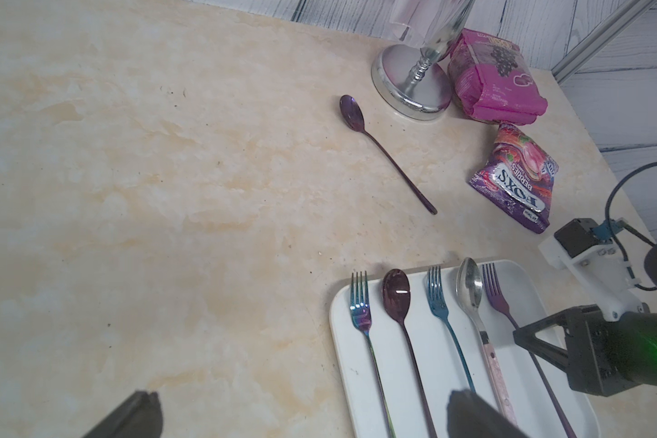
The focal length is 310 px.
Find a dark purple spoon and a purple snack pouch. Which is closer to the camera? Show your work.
Dark purple spoon: pixel (352, 113), depth ≈ 42.9 cm
Purple snack pouch: pixel (494, 87), depth ≈ 48.1 cm
Depths: 42.9 < 48.1
Answer: dark purple spoon
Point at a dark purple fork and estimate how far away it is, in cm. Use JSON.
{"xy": [488, 269], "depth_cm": 39.6}
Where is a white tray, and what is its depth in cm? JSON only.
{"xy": [440, 364], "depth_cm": 33.0}
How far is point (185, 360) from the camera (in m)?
0.26
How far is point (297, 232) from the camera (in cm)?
34.3
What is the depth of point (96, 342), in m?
0.25
